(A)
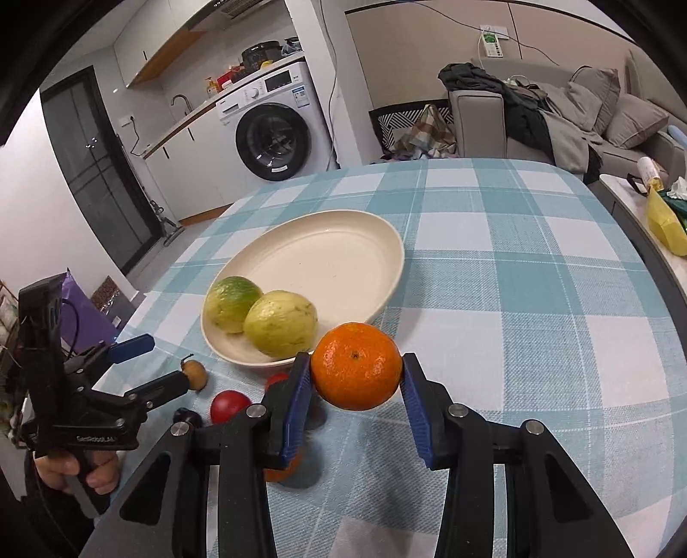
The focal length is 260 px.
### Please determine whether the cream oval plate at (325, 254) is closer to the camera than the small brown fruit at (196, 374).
no

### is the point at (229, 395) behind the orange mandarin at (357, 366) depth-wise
yes

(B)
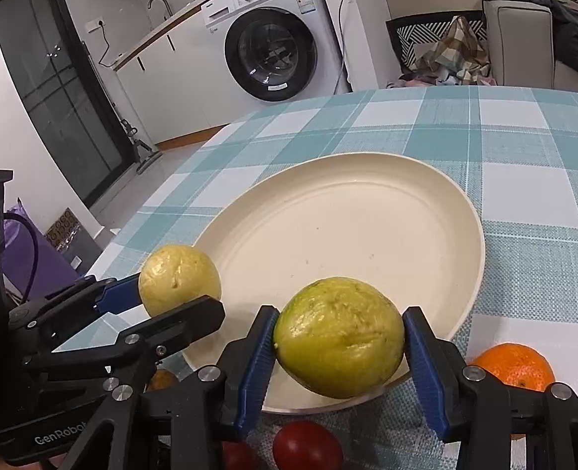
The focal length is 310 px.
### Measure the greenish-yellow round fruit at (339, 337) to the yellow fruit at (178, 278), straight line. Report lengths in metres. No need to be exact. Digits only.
0.09

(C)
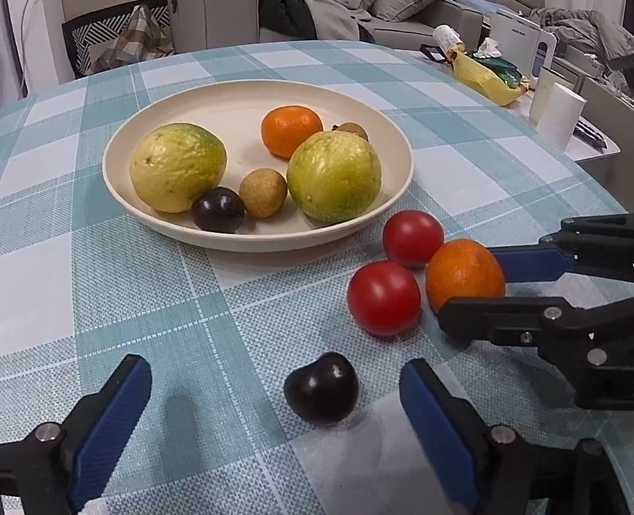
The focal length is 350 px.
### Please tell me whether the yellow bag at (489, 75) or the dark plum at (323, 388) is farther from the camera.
yellow bag

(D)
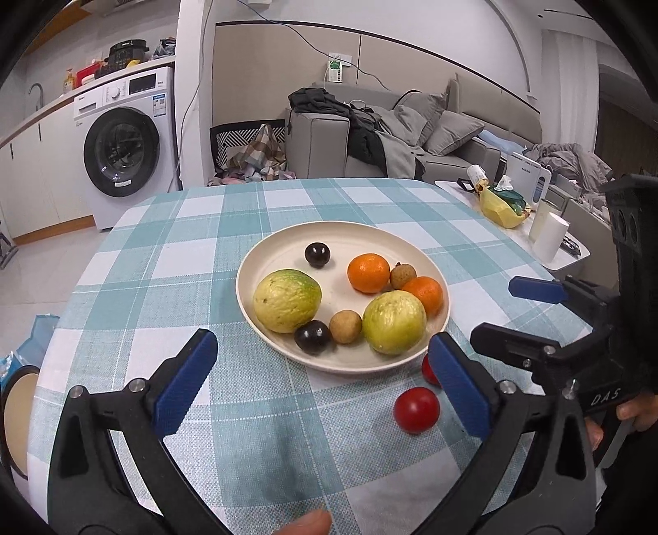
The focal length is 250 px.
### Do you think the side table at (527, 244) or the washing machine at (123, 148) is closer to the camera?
side table

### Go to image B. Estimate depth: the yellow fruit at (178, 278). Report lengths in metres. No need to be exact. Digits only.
0.15

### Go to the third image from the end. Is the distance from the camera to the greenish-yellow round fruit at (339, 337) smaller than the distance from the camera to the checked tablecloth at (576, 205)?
yes

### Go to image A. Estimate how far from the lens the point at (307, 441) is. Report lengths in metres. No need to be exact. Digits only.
0.15

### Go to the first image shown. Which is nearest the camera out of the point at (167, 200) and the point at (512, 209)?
point at (512, 209)

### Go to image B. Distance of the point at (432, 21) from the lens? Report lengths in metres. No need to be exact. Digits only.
1.19

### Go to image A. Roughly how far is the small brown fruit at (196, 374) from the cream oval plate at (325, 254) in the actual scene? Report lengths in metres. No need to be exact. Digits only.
0.17

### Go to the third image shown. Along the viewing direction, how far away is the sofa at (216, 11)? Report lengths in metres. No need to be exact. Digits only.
0.86

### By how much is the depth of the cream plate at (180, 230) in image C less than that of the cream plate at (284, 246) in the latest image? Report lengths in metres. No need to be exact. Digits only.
0.14

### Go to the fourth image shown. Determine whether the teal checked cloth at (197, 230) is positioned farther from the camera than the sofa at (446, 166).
no

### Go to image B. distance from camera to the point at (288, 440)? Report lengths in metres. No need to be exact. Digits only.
0.10

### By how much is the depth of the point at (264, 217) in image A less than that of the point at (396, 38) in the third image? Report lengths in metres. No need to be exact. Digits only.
0.82

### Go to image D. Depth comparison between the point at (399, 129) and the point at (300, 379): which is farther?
point at (399, 129)

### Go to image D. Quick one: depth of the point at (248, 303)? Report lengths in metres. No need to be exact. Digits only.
0.20

